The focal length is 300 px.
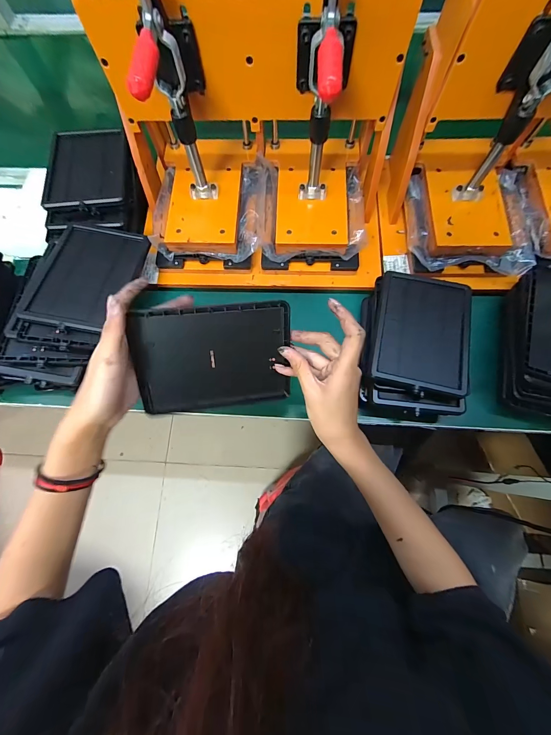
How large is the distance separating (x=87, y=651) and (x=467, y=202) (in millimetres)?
648

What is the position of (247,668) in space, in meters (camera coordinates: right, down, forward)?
(-0.017, 0.181, 0.179)

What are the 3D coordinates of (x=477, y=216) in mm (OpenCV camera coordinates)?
(287, -215, 424)

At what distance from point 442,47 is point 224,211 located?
1.009 feet

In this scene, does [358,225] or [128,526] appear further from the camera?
[128,526]

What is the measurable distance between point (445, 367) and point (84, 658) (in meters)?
0.440

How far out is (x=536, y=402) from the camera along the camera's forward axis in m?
0.368

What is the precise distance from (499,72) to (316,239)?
9.85 inches

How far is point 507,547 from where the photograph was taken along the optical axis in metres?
0.545

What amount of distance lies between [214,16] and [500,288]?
1.551ft

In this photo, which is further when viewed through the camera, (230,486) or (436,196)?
(230,486)

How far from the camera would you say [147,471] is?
1121 mm

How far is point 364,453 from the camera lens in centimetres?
32.4

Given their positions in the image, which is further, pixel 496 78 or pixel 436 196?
pixel 436 196

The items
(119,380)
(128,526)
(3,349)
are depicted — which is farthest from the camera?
(128,526)

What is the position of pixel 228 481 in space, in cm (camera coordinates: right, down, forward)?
(-17.5, 42.6, 111.8)

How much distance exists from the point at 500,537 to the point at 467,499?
1.925 feet

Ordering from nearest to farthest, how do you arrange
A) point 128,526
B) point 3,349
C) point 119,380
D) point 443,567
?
point 119,380
point 443,567
point 3,349
point 128,526

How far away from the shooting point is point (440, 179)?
0.444 meters

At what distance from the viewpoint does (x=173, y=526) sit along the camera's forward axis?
1063 millimetres

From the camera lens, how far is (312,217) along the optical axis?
0.435 meters

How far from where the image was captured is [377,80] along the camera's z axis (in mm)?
339

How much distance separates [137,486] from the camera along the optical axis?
109.4cm
